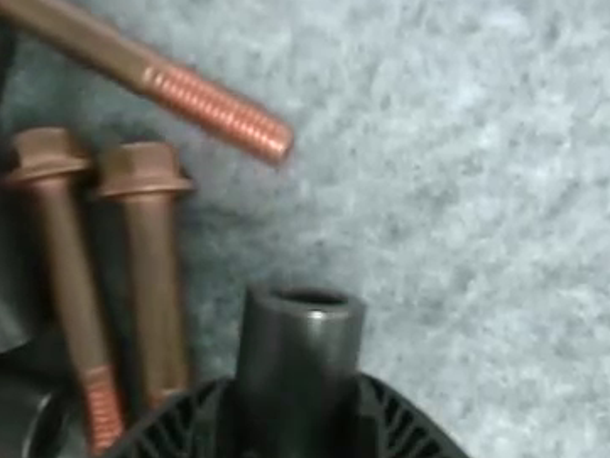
(1) What's the depth to the spot at pixel (286, 396)? Tell me briefly.
Solution: I'd estimate 11.3 centimeters.
(2) which is nearer, the spot at pixel (151, 293) or the spot at pixel (333, 348)
Tell me briefly.
Solution: It's the spot at pixel (333, 348).
(3) From the viewpoint of this shot, is the spot at pixel (588, 97) under 9 centimeters away? Write 1 for yes and 0 for no.
Solution: 0
(4) How far into the scene is the spot at pixel (17, 320), counting from the camera? Tell me briefly.
Solution: Around 13.6 centimeters.
(5) distance from camera to the spot at pixel (539, 404)? Tell me briefly.
Solution: 13.8 centimeters from the camera.
